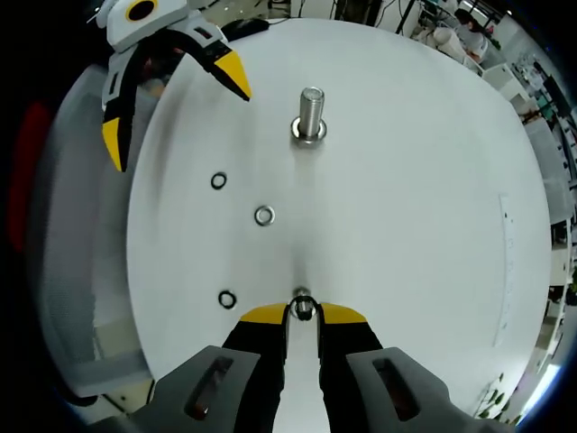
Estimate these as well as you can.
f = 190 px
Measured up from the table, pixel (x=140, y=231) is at 0 mm.
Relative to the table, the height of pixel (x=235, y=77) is 79 mm.
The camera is 176 mm above the table.
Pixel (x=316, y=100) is 67 mm above the table.
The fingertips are 43 mm off the table.
